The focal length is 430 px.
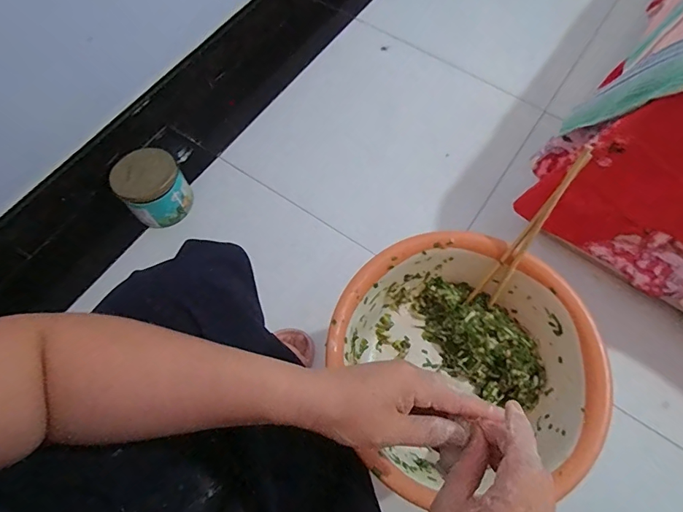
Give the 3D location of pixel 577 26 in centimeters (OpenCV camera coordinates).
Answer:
(68.4, -66.5, 123.8)

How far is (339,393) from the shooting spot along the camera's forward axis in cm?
29.5

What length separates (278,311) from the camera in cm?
88.3

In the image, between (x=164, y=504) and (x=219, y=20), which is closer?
(x=164, y=504)

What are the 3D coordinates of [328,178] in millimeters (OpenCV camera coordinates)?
(-31, -188, 1036)

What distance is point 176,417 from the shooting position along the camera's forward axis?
306 mm

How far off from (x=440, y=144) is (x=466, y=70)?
10.12 inches

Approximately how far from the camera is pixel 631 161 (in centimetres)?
67.7

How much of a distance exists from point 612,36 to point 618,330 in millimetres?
828

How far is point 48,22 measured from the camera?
0.632 meters

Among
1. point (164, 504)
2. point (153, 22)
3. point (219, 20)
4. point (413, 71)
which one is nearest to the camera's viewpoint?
point (164, 504)

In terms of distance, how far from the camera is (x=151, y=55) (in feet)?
2.934

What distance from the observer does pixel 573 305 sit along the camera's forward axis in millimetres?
476

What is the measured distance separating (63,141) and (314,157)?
1.706 feet

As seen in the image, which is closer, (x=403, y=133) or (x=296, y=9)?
(x=403, y=133)

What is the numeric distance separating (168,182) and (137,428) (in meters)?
0.655

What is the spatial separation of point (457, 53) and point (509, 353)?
0.956m

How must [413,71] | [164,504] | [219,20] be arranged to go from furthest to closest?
[413,71]
[219,20]
[164,504]

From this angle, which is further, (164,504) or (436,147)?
(436,147)

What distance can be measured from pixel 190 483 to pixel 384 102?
0.963 metres

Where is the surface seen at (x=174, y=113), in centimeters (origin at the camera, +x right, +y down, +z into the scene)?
(-42.0, -36.0, 107.7)

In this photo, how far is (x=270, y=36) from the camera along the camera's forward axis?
1185 millimetres

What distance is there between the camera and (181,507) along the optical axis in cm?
38.3
